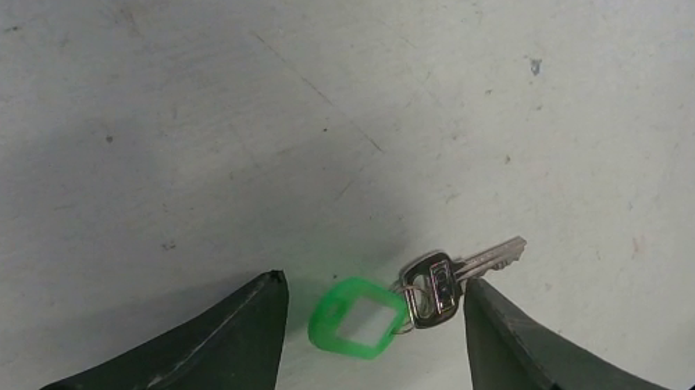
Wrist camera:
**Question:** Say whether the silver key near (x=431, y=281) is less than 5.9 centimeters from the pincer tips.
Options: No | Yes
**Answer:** Yes

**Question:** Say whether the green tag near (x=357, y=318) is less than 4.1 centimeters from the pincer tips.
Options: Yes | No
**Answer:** Yes

